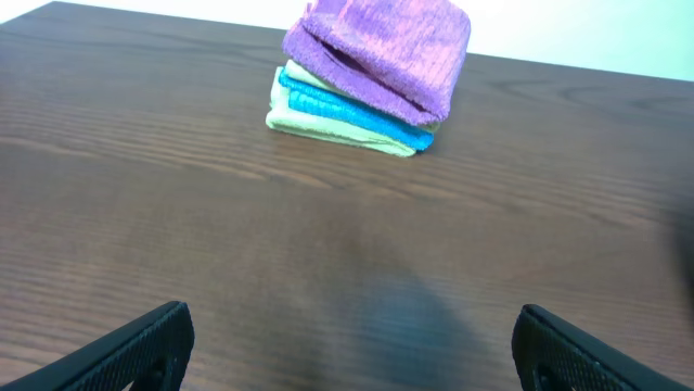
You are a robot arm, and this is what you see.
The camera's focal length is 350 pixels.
- Name the horizontal side of the pale green cloth at pixel (295, 70), as seen in the picture, where the gripper is. Answer in JSON.
- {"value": "right"}
- Should the gripper move right or left so that it ends up farther from the blue cloth at pixel (315, 101)? Answer in JSON.
- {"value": "right"}
- Is it true that advancing the gripper 20cm would make its fingertips overshoot the blue cloth at pixel (315, 101)? Answer in JSON.
- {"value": false}
- Would the fingertips undershoot the level of the pale green cloth at pixel (295, 70) were the gripper moved 20cm forward along its axis? Answer in JSON.
- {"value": true}
